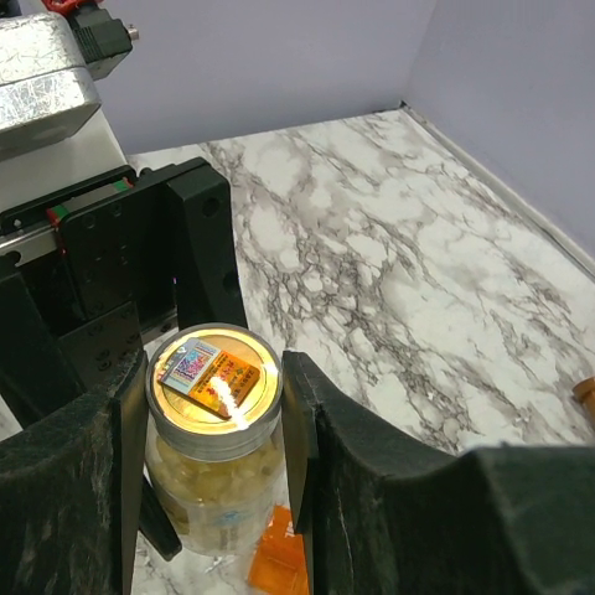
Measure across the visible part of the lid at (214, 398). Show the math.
Actual span ≈ 4.0 cm
Opposite edges: (214, 325), (214, 460)
Span in the image = 460 - 325 = 135 px
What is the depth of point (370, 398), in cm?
46.8
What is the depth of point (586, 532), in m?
0.031
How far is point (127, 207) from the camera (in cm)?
16.7
